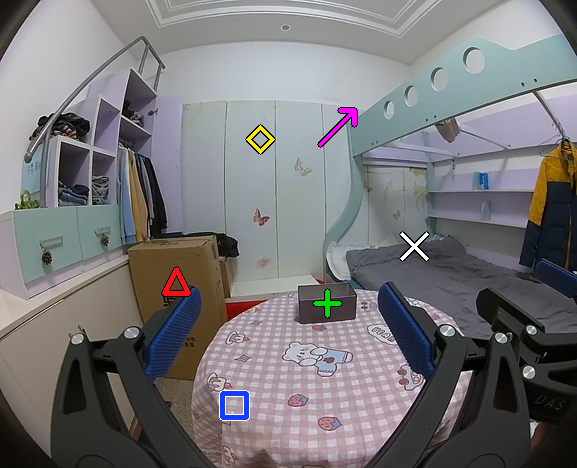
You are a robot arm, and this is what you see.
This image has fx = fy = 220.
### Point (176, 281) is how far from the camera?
About 0.93 m.

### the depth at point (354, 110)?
About 1.76 m.

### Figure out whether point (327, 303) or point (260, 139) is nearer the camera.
Point (327, 303).

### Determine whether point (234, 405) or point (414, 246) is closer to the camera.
Point (234, 405).

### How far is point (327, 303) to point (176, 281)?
About 0.77 m.

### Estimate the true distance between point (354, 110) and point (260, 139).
About 0.88 m.

